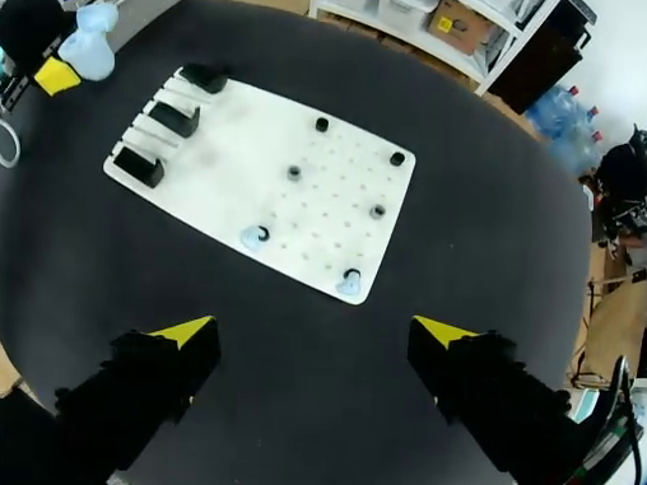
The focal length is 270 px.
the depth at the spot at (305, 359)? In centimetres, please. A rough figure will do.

Depth: 21 cm.

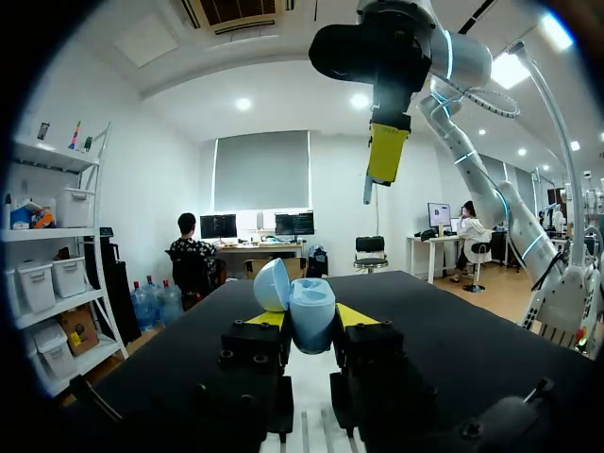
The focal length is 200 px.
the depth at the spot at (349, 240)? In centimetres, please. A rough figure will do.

Depth: 293 cm.

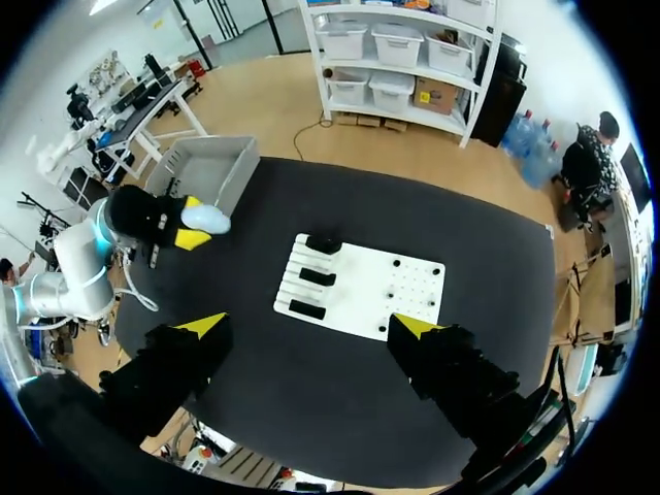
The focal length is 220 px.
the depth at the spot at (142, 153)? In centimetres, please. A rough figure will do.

Depth: 229 cm.

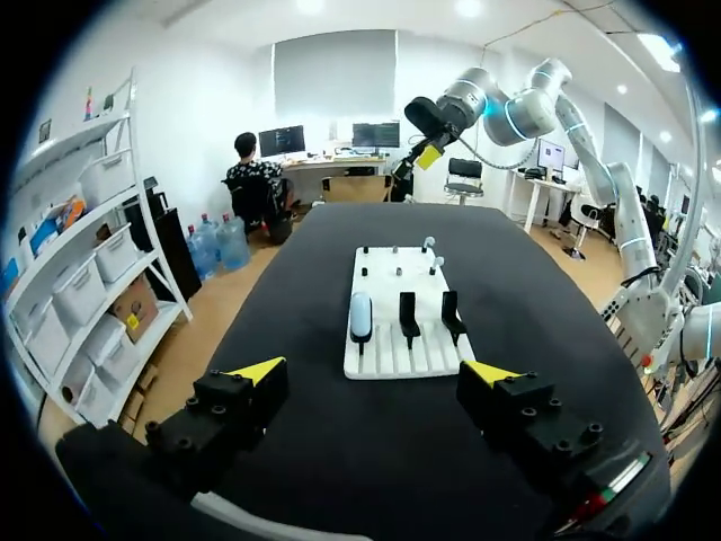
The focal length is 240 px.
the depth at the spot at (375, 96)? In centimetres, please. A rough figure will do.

Depth: 221 cm.

